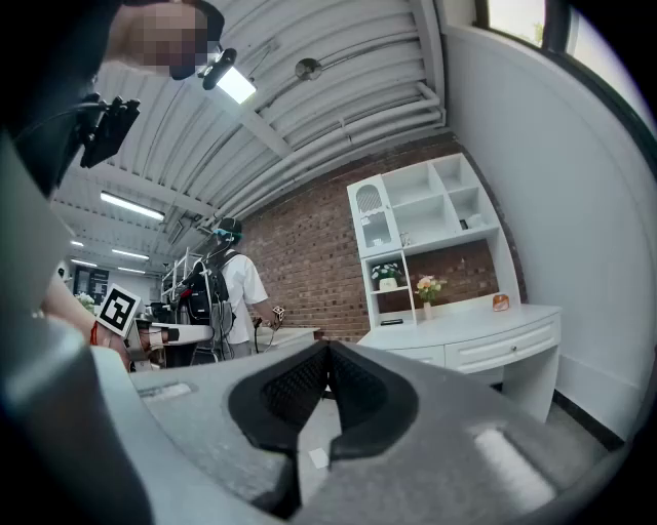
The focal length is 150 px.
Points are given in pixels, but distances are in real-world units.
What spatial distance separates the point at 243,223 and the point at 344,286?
215.0 centimetres

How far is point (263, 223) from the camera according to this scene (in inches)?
86.46

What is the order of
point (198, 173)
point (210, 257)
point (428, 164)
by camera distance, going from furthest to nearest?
point (198, 173) > point (428, 164) > point (210, 257)

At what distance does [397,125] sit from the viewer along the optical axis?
3.863 ft

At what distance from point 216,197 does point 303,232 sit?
2033 mm

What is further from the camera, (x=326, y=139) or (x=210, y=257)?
(x=326, y=139)

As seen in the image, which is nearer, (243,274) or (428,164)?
(243,274)

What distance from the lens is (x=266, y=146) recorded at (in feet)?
5.43

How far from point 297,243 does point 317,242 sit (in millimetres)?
286

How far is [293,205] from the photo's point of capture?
197.5cm

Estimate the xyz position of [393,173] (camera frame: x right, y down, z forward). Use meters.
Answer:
(0.518, -0.734, 1.112)

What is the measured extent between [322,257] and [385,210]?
0.80 m

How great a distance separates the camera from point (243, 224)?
2.47 metres

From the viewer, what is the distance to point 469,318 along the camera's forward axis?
2.244 ft

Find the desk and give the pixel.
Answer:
(482, 327)

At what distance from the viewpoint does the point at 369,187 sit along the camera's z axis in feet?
3.84

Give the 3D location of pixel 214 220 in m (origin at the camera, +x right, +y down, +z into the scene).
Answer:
(-2.083, -0.764, 2.350)

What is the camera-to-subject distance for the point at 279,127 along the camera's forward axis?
1472 mm
